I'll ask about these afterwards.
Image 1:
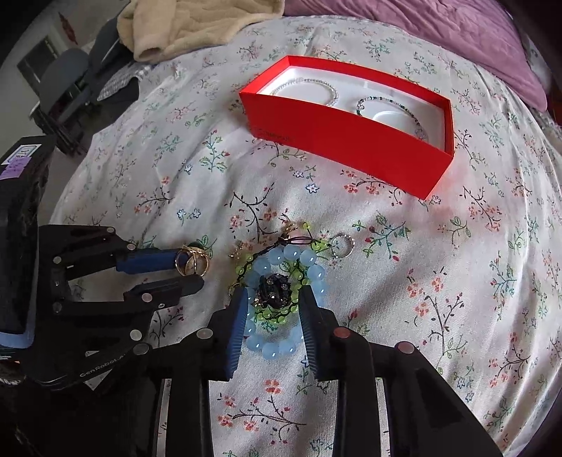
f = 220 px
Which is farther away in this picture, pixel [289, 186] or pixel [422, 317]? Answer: pixel [289, 186]
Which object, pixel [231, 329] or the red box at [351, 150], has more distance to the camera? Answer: the red box at [351, 150]
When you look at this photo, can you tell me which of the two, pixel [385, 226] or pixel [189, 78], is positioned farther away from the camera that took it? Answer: pixel [189, 78]
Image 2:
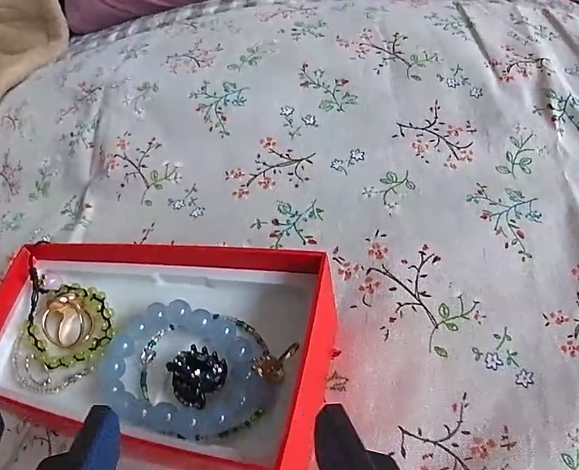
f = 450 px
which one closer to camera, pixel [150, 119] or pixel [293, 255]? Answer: pixel [293, 255]
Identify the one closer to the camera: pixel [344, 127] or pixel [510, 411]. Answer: pixel [510, 411]
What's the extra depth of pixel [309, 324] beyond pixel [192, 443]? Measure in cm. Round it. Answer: 2cm
